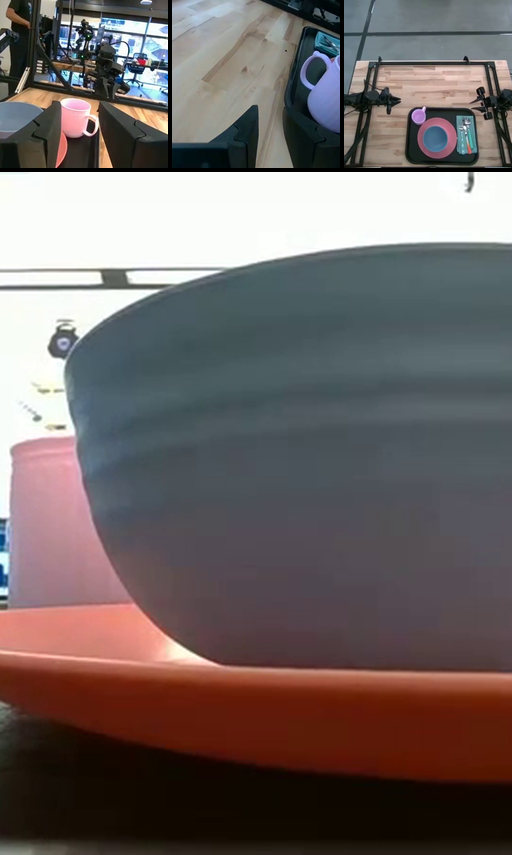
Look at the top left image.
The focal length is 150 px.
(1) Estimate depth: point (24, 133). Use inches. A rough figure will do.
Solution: Its depth is about 2 inches.
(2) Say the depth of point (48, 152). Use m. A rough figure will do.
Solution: Point (48, 152) sits about 0.06 meters away.
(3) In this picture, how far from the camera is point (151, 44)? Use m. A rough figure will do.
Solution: The depth is 4.74 meters.
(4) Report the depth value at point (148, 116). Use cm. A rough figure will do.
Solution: Close to 68 centimeters.
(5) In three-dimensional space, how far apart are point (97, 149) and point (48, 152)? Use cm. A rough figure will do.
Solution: Around 34 centimeters.
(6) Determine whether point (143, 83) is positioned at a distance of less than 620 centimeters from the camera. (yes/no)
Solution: Yes.
